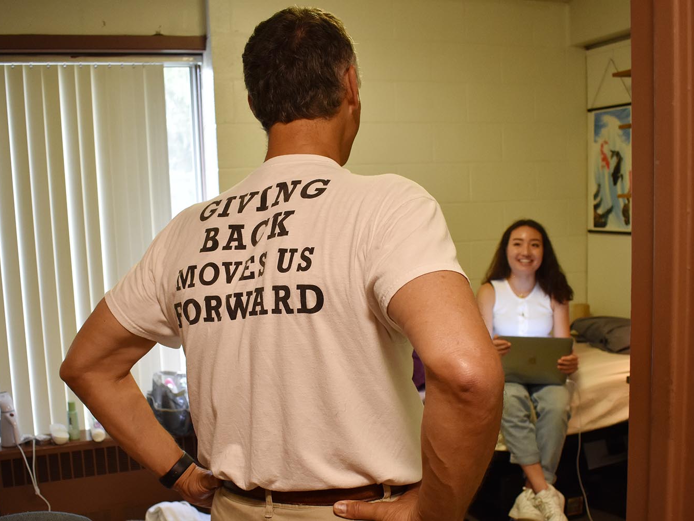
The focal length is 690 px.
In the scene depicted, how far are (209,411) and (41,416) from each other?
275cm

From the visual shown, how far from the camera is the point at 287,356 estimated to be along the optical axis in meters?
0.98

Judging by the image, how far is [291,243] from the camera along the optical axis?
986 mm

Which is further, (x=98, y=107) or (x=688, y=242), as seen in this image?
(x=98, y=107)

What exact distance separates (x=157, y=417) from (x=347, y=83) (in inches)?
102

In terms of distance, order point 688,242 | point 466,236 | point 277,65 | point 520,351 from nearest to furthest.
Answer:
point 688,242, point 277,65, point 520,351, point 466,236

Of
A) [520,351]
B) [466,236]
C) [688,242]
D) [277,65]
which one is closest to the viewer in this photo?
[688,242]

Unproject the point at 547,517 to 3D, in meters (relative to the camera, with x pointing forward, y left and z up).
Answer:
(2.81, -0.82, -1.05)

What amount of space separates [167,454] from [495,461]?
2064mm

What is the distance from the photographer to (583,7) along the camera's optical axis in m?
4.06

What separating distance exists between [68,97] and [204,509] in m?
2.09

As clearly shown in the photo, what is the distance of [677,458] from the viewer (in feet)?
2.22

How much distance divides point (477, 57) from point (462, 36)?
15 centimetres

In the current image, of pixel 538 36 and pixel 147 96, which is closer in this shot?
pixel 147 96

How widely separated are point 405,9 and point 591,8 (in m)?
1.14

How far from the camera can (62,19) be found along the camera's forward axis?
11.1 ft

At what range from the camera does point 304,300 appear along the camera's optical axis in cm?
96

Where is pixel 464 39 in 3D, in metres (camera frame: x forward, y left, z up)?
(3.93, -0.67, 1.26)

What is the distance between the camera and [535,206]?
13.9 feet

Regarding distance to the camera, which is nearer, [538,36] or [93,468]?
[93,468]

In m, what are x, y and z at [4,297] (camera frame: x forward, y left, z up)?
(3.37, 1.65, -0.18)

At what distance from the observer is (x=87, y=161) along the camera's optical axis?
3.42m

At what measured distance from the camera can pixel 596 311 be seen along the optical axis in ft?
14.5
